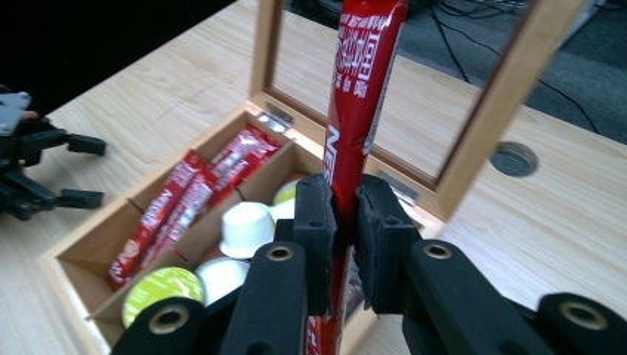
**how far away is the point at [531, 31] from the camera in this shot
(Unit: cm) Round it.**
About 17 centimeters from the camera.

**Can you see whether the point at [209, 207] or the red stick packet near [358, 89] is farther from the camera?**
The farther one is the point at [209, 207].

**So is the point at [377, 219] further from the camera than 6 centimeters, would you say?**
Yes

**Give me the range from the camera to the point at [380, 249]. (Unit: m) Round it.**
Depth: 0.08 meters.

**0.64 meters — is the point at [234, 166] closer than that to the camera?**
Yes

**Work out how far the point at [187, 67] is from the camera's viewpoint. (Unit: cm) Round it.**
The point at [187, 67] sits about 51 centimeters away.

